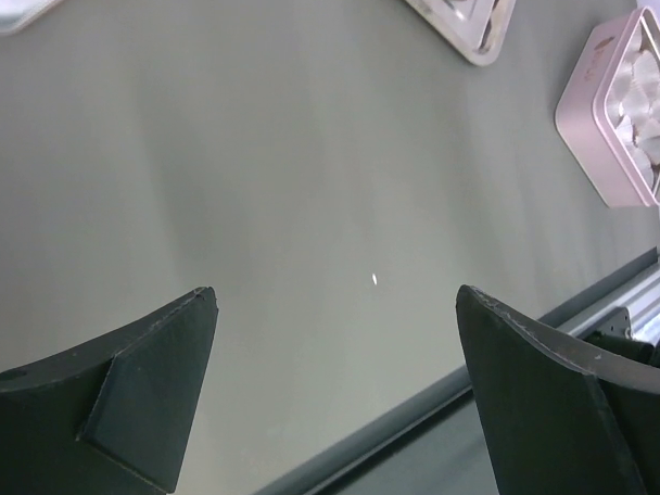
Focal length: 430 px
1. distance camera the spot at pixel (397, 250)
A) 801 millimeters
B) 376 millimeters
B
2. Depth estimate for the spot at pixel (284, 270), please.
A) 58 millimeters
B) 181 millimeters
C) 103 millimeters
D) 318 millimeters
D
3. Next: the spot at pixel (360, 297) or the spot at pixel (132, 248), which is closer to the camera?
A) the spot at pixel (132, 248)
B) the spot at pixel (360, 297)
A
